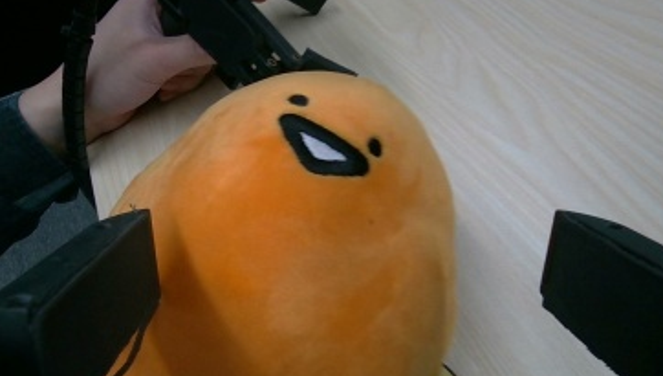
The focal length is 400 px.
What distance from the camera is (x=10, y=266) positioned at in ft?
3.20

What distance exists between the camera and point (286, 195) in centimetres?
10.0

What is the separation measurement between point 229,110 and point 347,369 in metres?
0.08

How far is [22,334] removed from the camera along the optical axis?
0.05m

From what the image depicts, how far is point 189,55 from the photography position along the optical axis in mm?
227

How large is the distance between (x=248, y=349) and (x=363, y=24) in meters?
0.27

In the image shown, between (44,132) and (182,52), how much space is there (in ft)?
0.34

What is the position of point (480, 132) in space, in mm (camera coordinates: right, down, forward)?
(86, -32, 235)

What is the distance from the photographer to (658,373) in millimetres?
66

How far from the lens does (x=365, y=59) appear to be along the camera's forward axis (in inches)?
11.04

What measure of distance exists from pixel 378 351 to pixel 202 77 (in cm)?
23.8

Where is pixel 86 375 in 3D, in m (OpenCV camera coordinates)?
(-0.038, 0.029, 0.059)

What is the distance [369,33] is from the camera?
29.4 centimetres

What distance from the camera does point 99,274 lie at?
2.49 inches

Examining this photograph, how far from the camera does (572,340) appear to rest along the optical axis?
0.17 meters

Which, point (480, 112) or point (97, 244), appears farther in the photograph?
point (480, 112)

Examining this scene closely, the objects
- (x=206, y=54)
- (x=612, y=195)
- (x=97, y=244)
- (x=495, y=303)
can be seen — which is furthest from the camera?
(x=206, y=54)

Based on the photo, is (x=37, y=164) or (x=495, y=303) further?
(x=37, y=164)

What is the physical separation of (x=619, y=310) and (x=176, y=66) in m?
0.23

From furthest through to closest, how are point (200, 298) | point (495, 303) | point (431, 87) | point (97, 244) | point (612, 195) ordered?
1. point (431, 87)
2. point (612, 195)
3. point (495, 303)
4. point (200, 298)
5. point (97, 244)

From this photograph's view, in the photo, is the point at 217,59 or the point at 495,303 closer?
the point at 495,303

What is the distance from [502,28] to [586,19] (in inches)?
2.08

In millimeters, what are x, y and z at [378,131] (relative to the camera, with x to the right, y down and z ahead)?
(14, -17, 118)
